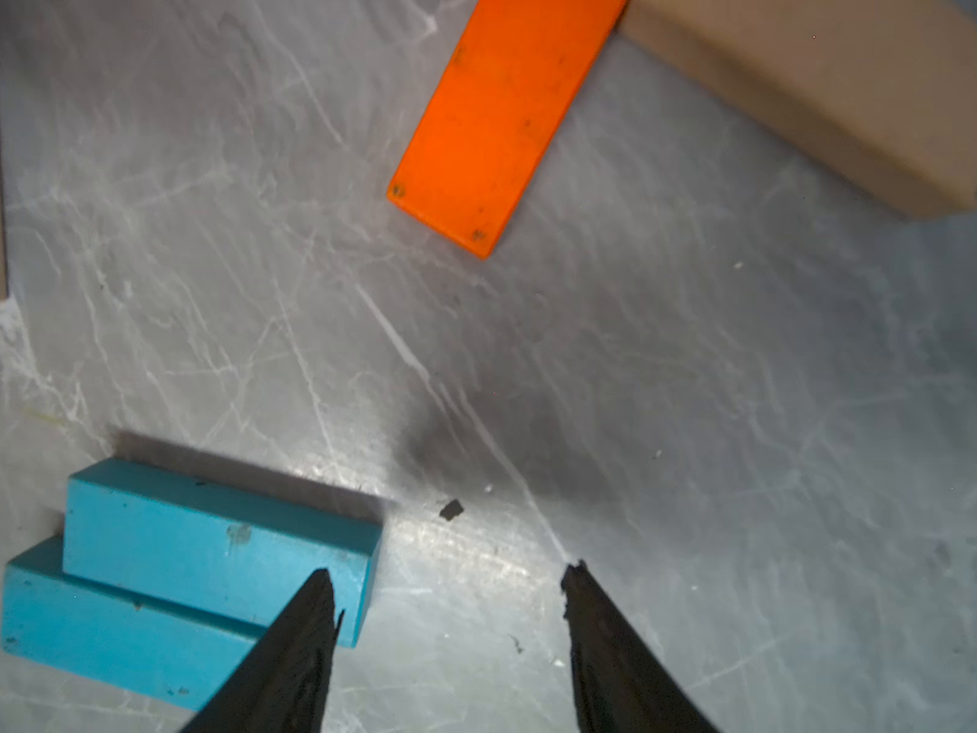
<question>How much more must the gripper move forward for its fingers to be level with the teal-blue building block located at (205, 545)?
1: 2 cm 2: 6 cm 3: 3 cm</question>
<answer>1: 2 cm</answer>
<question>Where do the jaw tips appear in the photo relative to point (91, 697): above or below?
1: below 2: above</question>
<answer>2: above</answer>
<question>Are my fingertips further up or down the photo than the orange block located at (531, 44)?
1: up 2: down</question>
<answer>2: down</answer>
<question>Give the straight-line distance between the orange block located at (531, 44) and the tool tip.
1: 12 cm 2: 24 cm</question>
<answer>1: 12 cm</answer>
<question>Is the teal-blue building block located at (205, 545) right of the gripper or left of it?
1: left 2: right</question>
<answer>1: left</answer>
